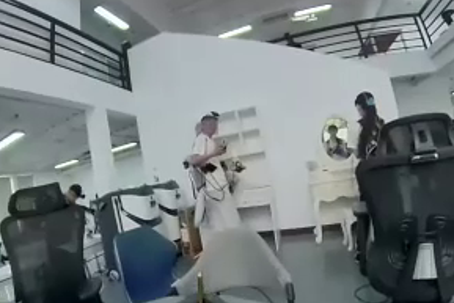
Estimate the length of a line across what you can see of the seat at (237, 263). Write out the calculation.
Real size ~ 26.3 cm
Edge pixels: (235, 286), (242, 228)
Size in the image = sqrt((242 - 235)**2 + (286 - 228)**2) = 58 px
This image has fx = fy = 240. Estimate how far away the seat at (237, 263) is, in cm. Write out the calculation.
Depth = focal length * real size / size in the image = 240 * 26.3 / 58 = 108.8 cm
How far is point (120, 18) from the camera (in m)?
4.778
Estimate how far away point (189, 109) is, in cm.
348.6
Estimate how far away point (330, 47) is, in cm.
431.9
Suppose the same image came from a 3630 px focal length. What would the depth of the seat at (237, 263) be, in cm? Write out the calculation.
Depth = focal length * real size / size in the image = 3630 * 26.3 / 58 = 1646.0 cm
